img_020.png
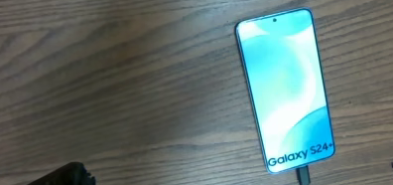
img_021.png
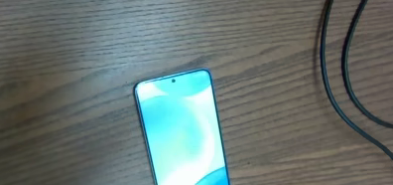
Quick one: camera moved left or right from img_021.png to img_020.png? left
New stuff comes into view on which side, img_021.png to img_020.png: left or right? left
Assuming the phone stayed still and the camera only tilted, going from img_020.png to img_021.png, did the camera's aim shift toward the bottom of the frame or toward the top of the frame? toward the top of the frame
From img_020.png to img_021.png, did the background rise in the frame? no
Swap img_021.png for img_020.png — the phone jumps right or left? right
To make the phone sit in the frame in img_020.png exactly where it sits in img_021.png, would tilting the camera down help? no
